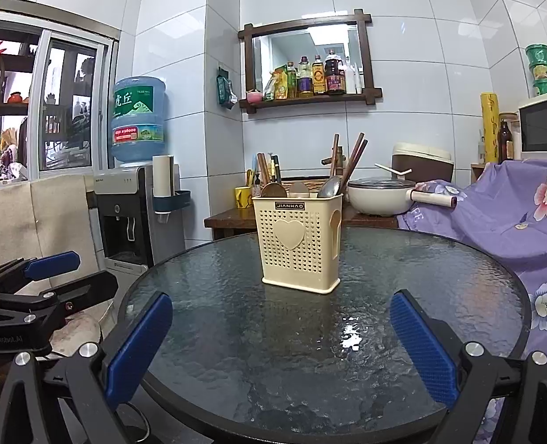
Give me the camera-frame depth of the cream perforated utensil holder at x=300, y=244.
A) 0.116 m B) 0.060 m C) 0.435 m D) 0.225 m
C
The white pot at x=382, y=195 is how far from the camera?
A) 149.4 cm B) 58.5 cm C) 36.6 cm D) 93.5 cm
D
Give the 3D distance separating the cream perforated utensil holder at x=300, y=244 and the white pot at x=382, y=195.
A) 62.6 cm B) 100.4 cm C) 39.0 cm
A
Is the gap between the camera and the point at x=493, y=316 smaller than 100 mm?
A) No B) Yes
A
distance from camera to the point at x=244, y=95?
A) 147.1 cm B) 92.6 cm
A
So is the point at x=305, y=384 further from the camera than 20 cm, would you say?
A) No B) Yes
B
